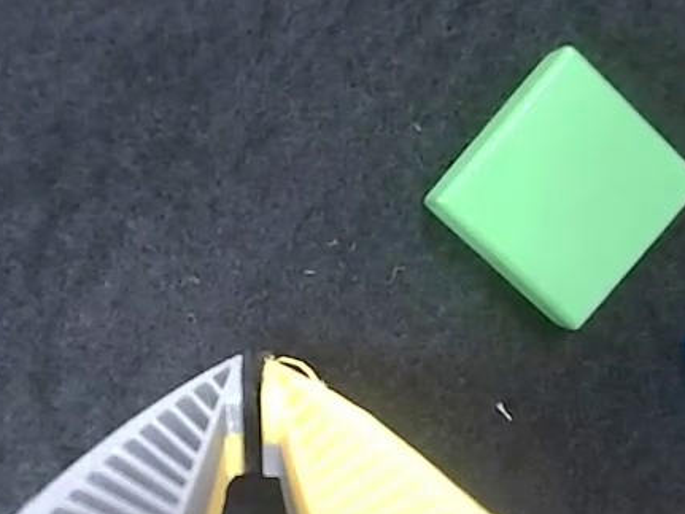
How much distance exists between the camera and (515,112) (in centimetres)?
12.5

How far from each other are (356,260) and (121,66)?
5.2 cm

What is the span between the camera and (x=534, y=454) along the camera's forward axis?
5.42 inches

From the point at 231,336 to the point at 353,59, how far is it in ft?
0.173

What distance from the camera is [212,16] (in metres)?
0.122

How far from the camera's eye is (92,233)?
0.121m

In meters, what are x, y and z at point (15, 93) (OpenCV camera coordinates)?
(-0.054, -0.027, 0.117)

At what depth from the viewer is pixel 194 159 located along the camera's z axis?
0.123 meters

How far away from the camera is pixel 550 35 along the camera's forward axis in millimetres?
132

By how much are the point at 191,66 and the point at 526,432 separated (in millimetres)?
90

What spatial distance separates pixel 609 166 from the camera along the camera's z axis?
12.8 centimetres

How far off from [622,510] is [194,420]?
0.086m

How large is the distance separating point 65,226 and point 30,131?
0.66 inches

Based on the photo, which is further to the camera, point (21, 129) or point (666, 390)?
point (666, 390)

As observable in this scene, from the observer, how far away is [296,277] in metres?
0.128

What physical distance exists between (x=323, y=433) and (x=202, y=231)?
0.041 m

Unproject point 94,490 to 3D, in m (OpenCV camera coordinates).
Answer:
(-0.032, 0.030, 0.090)

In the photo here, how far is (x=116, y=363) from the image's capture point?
12.3 centimetres

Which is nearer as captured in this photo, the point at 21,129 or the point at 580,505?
the point at 21,129

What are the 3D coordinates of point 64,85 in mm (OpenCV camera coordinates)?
(-46, -29, 118)
